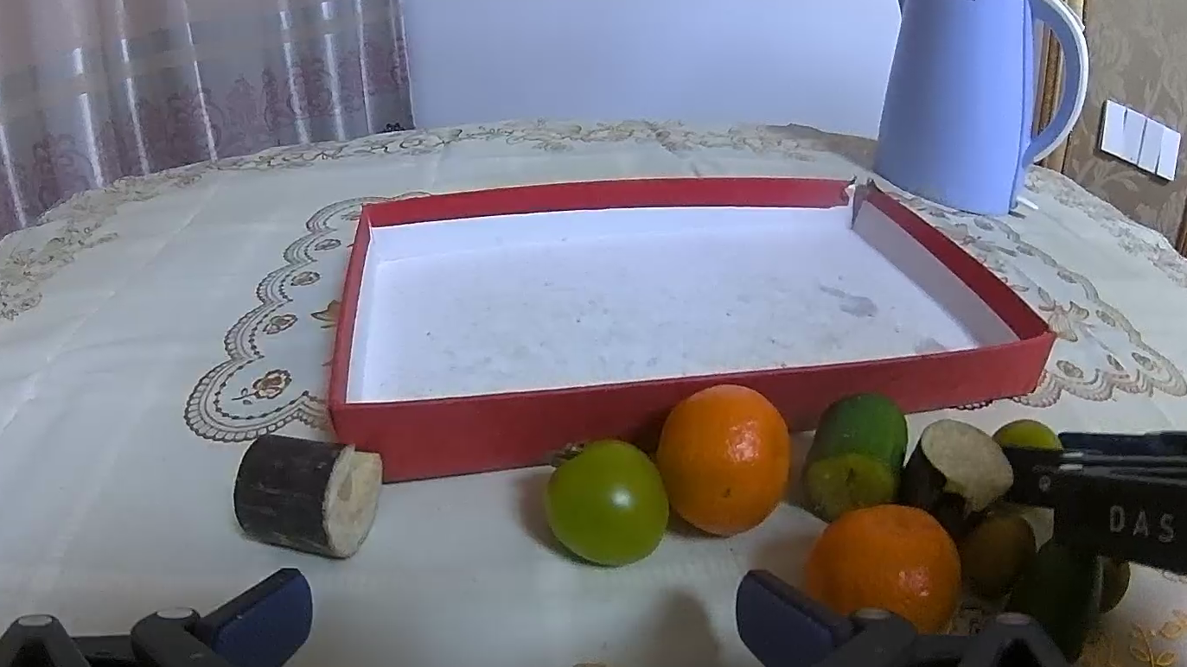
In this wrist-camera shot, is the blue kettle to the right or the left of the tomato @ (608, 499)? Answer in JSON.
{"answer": "right"}
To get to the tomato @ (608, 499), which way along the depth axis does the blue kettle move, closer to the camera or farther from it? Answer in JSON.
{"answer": "closer"}
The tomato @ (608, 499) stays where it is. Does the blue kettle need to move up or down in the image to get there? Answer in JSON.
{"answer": "down"}
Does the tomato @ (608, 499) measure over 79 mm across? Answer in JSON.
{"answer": false}
